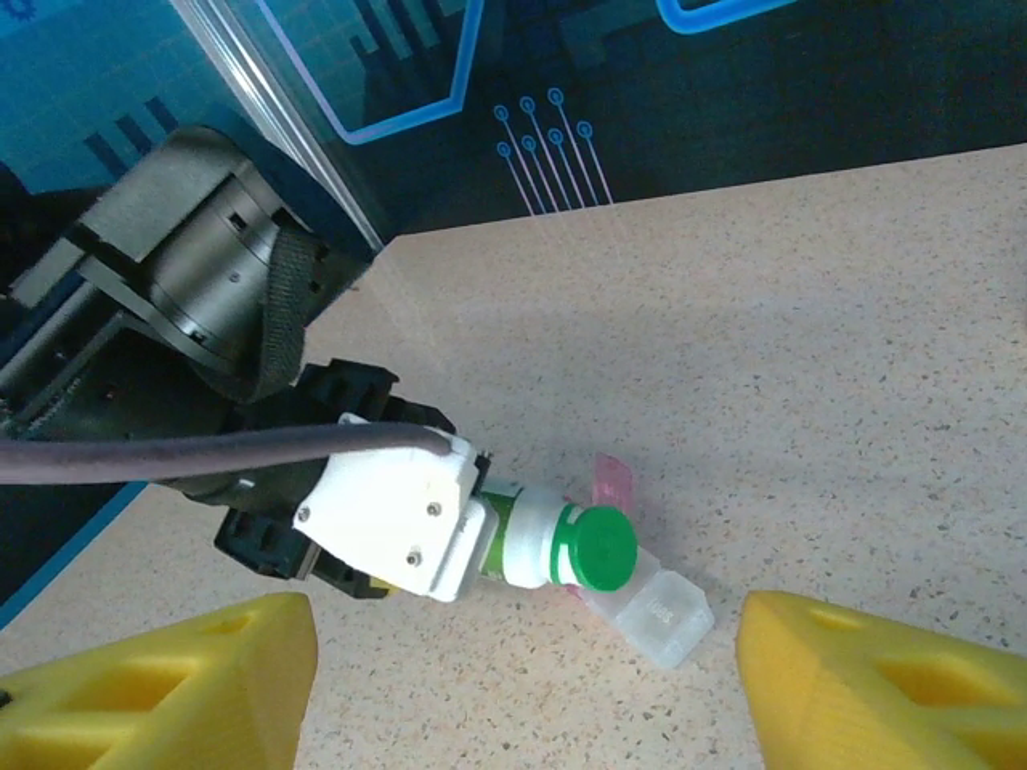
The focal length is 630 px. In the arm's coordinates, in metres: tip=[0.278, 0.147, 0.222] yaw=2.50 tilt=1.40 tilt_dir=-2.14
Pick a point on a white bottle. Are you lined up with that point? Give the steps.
White bottle: pixel (530, 538)
Spot straight below the gripper: below the picture
Error right in the picture ≈ -0.052 m
Error up in the picture ≈ 0.130 m
Picture right, in the arm's axes = (cos(yaw), sin(yaw)) = (cos(2.50), sin(2.50)) = (-0.801, 0.598)
Picture up, in the arm's axes = (-sin(yaw), cos(yaw)) = (-0.598, -0.801)
Move = error right × picture right + error up × picture up = -0.052 × (-0.801, 0.598) + 0.130 × (-0.598, -0.801) = (-0.036, -0.135) m
Goal = tip + move = (0.278, 0.147) + (-0.036, -0.135) = (0.242, 0.012) m
Length of the move = √((-0.036)² + (-0.135)²) = 0.140 m
Lined up (within 0.02 m)? 0.140 ≥ 0.02, so no
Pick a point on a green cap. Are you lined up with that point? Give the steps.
Green cap: pixel (602, 551)
Spot straight below the gripper: below the picture
Error right in the picture ≈ -0.025 m
Error up in the picture ≈ 0.126 m
Picture right, in the arm's axes = (cos(yaw), sin(yaw)) = (cos(2.50), sin(2.50)) = (-0.801, 0.598)
Picture up, in the arm's axes = (-sin(yaw), cos(yaw)) = (-0.598, -0.801)
Move = error right × picture right + error up × picture up = -0.025 × (-0.801, 0.598) + 0.126 × (-0.598, -0.801) = (-0.055, -0.116) m
Goal = tip + move = (0.278, 0.147) + (-0.055, -0.116) = (0.223, 0.031) m
Length of the move = √((-0.055)² + (-0.116)²) = 0.128 m
Lined up (within 0.02 m)? 0.128 ≥ 0.02, so no
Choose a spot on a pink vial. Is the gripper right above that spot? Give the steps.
Pink vial: pixel (613, 478)
Spot straight below the gripper: below the picture
Error right in the picture ≈ -0.027 m
Error up in the picture ≈ 0.222 m
Picture right, in the arm's axes = (cos(yaw), sin(yaw)) = (cos(2.50), sin(2.50)) = (-0.801, 0.598)
Picture up, in the arm's axes = (-sin(yaw), cos(yaw)) = (-0.598, -0.801)
Move = error right × picture right + error up × picture up = -0.027 × (-0.801, 0.598) + 0.222 × (-0.598, -0.801) = (-0.111, -0.194) m
Goal = tip + move = (0.278, 0.147) + (-0.111, -0.194) = (0.167, -0.047) m
Length of the move = √((-0.111)² + (-0.194)²) = 0.224 m
Lined up (within 0.02 m)? 0.224 ≥ 0.02, so no
